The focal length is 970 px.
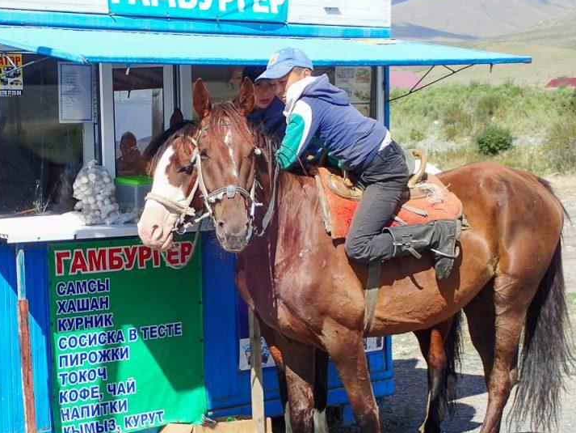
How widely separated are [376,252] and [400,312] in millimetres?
481

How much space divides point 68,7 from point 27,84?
0.54 metres

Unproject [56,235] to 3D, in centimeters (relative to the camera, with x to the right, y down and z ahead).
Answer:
(-132, 11, 553)

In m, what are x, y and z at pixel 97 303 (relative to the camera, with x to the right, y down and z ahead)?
(-1.20, 0.55, 6.07)

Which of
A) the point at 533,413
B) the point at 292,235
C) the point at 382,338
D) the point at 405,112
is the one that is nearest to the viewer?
the point at 292,235

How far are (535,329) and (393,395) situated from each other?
101 inches

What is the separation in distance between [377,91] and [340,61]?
5.58ft

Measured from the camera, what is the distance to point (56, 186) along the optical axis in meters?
6.18

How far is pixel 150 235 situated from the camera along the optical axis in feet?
15.9

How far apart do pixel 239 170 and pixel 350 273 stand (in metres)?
0.92

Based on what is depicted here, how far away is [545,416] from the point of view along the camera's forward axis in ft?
21.4

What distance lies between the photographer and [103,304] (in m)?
6.09

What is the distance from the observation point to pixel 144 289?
20.6 ft

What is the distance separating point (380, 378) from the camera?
25.2 feet

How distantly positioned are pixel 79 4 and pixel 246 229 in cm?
214

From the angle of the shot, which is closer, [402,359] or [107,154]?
[107,154]

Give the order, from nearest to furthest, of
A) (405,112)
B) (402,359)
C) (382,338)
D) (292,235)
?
(292,235), (382,338), (402,359), (405,112)

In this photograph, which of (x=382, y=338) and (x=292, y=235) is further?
(x=382, y=338)

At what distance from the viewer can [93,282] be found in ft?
19.9

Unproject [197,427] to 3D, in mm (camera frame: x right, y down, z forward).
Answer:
(-598, 1395, 6369)

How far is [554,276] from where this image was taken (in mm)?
6306

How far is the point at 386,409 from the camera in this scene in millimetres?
7989

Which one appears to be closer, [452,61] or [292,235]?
[292,235]
